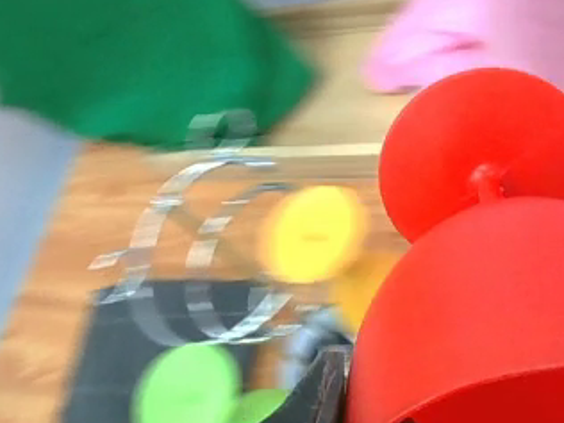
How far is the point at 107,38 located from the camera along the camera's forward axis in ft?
2.696

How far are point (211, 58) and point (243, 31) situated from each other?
5.1 centimetres

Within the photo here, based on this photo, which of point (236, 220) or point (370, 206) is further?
point (236, 220)

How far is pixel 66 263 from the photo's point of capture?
3.275 feet

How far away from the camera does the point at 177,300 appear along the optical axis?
819mm

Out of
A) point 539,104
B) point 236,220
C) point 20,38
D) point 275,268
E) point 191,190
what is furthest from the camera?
point 191,190

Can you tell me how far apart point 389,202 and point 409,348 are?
0.144m

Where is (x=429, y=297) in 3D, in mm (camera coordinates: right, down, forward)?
(25, 14, 115)

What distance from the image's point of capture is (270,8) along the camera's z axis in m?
1.062

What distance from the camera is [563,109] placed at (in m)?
0.226

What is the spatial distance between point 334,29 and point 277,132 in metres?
0.157

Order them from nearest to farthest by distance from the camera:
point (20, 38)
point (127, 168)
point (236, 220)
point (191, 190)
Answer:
point (20, 38) < point (236, 220) < point (191, 190) < point (127, 168)

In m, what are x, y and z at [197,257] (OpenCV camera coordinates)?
(-0.102, 0.059, 0.877)

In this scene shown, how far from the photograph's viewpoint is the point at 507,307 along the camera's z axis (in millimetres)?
99

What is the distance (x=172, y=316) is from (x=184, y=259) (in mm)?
98

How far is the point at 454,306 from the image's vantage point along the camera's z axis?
107 mm

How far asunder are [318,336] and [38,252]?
20.04 inches

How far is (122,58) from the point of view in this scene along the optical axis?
33.11 inches

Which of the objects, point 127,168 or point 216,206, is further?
point 127,168

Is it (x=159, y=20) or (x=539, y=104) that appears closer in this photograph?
(x=539, y=104)

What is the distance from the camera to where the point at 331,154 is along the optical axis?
2.539 feet

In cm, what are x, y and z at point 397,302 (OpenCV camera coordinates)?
(2.1, 1.6, 12.3)

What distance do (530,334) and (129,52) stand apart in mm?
799
